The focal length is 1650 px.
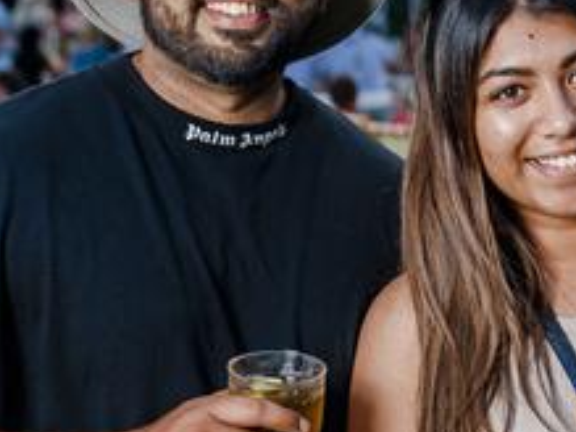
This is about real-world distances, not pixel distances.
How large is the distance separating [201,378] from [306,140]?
0.37 meters

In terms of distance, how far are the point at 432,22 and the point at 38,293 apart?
24.7 inches

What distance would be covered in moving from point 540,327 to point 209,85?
52 centimetres

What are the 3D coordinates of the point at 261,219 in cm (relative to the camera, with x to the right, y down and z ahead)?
(-3, 1, 210)

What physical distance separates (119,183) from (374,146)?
1.46 ft

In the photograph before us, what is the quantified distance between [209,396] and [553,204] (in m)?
0.53

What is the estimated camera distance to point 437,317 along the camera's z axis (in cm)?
207

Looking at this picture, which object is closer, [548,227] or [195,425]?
[195,425]

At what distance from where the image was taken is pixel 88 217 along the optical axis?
6.72 ft

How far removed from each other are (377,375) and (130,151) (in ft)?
1.39

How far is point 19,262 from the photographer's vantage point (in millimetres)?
2034

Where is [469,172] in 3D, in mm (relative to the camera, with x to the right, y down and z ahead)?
(239, -57, 2166)

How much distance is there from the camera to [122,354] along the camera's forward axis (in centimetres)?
203

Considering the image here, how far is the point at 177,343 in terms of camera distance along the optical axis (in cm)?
203

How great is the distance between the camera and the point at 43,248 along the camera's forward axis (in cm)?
204

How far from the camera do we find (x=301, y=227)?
2124mm

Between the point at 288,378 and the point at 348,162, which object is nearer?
the point at 288,378

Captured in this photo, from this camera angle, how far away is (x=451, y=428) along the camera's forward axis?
2.05m

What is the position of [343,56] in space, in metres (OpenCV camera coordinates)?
(0.42, -1.21, 12.58)

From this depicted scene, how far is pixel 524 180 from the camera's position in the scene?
2.12m
